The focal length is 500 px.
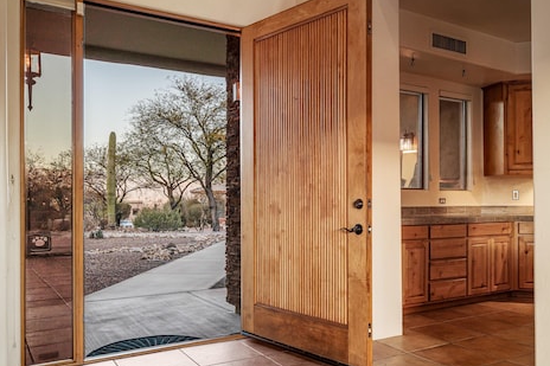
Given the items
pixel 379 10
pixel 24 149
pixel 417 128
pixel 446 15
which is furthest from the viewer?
pixel 417 128

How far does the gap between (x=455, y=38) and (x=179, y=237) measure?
15.8ft

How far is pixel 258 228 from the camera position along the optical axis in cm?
367

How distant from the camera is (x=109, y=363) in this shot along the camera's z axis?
10.6 ft

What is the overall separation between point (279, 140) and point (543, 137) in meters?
1.79

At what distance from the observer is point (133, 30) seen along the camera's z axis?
5.96m

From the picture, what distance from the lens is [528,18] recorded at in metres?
4.76

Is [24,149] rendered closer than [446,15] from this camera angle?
Yes

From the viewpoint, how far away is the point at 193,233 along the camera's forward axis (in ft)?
25.3

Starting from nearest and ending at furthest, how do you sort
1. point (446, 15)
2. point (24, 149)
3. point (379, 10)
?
point (24, 149) → point (379, 10) → point (446, 15)

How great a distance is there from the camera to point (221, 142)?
24.6 ft

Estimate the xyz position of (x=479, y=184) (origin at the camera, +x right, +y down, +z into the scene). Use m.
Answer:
(2.49, 0.02, 5.94)

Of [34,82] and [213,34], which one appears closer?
[34,82]

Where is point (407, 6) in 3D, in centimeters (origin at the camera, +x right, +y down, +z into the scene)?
(117, -156, 439)

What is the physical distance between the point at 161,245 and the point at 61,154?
450 cm

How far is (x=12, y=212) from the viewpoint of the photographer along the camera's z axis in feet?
9.83

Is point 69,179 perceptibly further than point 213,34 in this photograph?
No

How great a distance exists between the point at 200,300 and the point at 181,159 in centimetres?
249

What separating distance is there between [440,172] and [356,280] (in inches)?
127

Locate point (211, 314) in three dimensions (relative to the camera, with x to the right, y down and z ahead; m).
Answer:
(-0.62, 1.30, 4.86)

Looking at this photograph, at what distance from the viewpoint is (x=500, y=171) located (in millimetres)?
5737

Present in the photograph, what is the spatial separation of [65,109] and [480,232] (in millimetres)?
4087

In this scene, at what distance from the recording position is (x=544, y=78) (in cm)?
216
